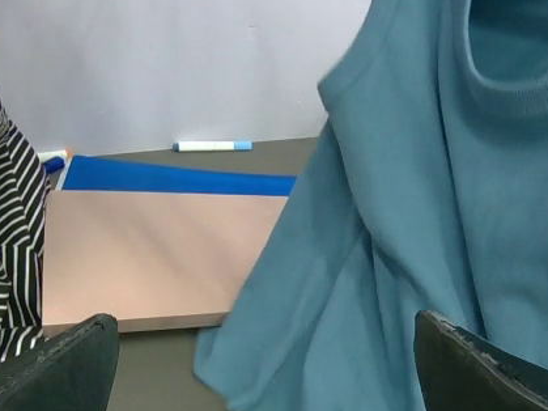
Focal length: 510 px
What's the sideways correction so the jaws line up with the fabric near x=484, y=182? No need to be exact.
Right 5 inches
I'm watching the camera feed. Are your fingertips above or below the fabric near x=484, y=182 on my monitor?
Below
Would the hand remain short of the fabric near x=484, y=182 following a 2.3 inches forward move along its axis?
Yes
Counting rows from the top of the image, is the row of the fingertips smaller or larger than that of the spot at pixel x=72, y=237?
Larger
